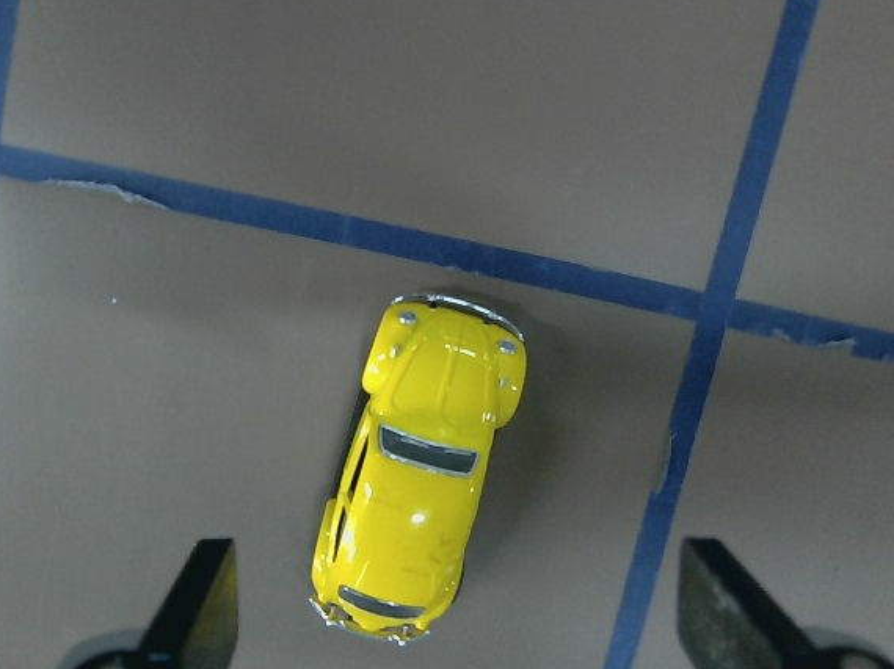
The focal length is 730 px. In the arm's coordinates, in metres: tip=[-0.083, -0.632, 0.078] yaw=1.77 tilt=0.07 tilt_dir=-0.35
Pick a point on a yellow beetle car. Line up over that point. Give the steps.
Yellow beetle car: pixel (443, 379)
Going straight down, the gripper lands at: (445, 470)
Gap right in the picture: about -0.001 m
Gap up in the picture: about 0.025 m
Picture right, in the arm's axes = (cos(yaw), sin(yaw)) = (cos(1.77), sin(1.77)) = (-0.198, 0.980)
Picture up, in the arm's axes = (-sin(yaw), cos(yaw)) = (-0.980, -0.198)
Move = gap right * picture right + gap up * picture up = -0.001 * (-0.198, 0.980) + 0.025 * (-0.980, -0.198) = (-0.024, -0.006) m
Goal = tip + move = (-0.083, -0.632) + (-0.024, -0.006) = (-0.107, -0.638) m
Length of the move = sqrt((-0.024)^2 + (-0.006)^2) = 0.025 m
Lined up already (within 0.02 m)? 0.025 >= 0.02, so no
